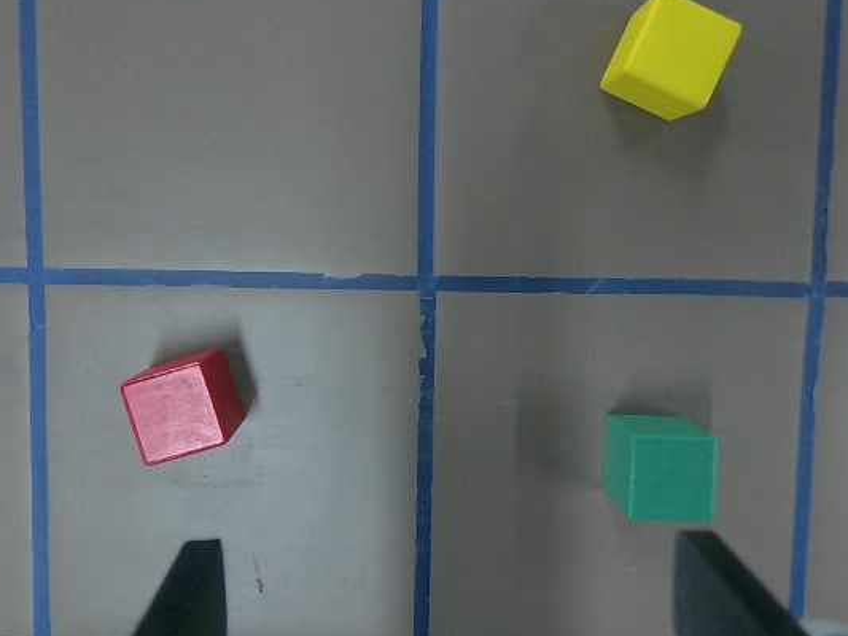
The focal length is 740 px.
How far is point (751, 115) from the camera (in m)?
0.451
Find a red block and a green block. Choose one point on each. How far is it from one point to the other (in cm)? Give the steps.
Red block: at (185, 411), depth ≈ 40.9 cm
Green block: at (659, 455), depth ≈ 41.5 cm
Offset in the image plane ≈ 26.6 cm
Depth offset = 41.5 - 40.9 = 0.6 cm
Distance = √(offset in the image plane² + depth offset²) = √(26.6² + 0.6²) = 26.6 cm
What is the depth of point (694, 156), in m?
0.453
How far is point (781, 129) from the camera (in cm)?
45.2
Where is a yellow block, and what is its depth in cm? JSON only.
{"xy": [676, 45], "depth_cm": 39.8}
